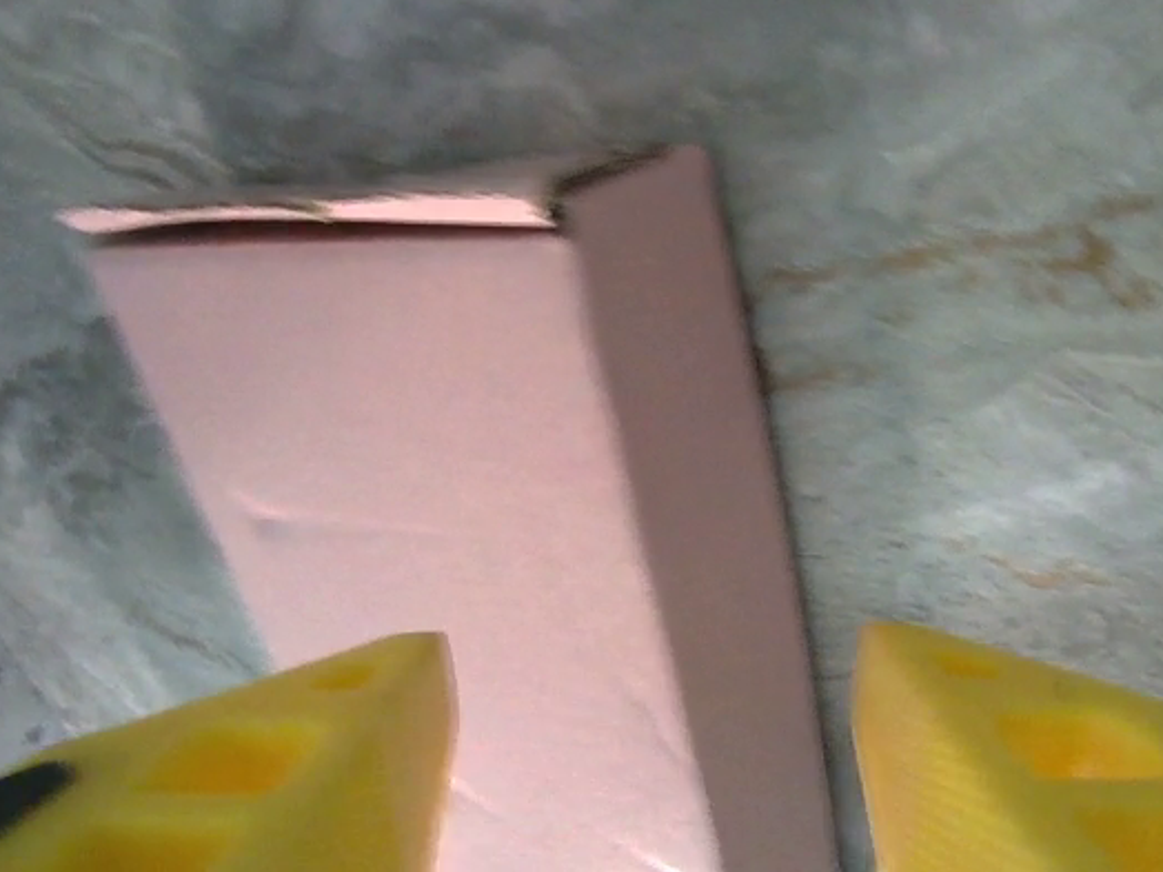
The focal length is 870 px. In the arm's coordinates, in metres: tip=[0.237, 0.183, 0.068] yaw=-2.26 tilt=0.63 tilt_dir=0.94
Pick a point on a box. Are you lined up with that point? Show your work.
Box: pixel (458, 402)
Spot straight below the gripper: (863, 438)
Error right in the picture: about -0.049 m
Error up in the picture: about 0.008 m
Picture right, in the arm's axes = (cos(yaw), sin(yaw)) = (cos(-2.26), sin(-2.26)) = (-0.636, -0.772)
Picture up, in the arm's axes = (-sin(yaw), cos(yaw)) = (0.772, -0.636)
Move = error right * picture right + error up * picture up = -0.049 * (-0.636, -0.772) + 0.008 * (0.772, -0.636) = (0.037, 0.033) m
New position = tip + move = (0.237, 0.183) + (0.037, 0.033) = (0.274, 0.216) m
Length of the move = sqrt(0.037^2 + 0.033^2) = 0.050 m
Lined up (within 0.02 m)? 0.050 >= 0.02, so no
